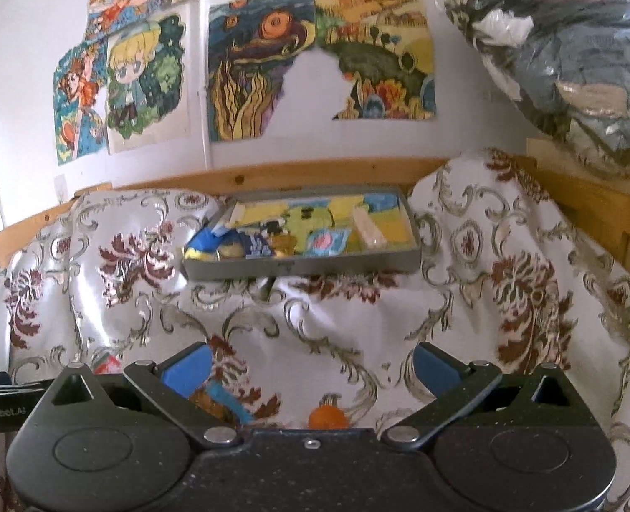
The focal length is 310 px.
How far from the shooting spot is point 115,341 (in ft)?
1.17

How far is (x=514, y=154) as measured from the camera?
0.58 m

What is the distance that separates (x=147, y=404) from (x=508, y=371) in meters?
0.31

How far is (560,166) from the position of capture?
468 mm

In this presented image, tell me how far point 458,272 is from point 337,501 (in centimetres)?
40.5

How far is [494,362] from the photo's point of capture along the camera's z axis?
0.899 ft

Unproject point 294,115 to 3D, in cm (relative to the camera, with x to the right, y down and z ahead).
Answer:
(-4.4, -31.7, 65.4)

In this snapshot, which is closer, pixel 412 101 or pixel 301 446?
pixel 301 446

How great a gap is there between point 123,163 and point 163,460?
867 mm

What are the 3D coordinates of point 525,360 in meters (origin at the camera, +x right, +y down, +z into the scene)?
(0.199, 0.095, 0.233)

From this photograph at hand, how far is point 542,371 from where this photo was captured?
0.229ft

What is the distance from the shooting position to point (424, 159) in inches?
23.88

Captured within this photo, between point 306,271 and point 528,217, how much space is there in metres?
0.31

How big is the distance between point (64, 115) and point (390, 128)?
0.94 metres

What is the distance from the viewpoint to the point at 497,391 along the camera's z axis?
2.79 inches

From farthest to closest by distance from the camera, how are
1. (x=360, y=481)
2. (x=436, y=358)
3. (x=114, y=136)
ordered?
(x=114, y=136) → (x=436, y=358) → (x=360, y=481)

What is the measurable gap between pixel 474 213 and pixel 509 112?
43.4 cm

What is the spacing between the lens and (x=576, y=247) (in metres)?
0.29

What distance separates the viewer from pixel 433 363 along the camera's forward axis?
104mm

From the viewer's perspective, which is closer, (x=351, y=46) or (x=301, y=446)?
(x=301, y=446)

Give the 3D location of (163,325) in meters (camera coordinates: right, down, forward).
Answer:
(-0.197, 0.089, 0.366)

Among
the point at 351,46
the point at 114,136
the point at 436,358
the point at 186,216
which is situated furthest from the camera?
the point at 114,136

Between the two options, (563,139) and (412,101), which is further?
(412,101)
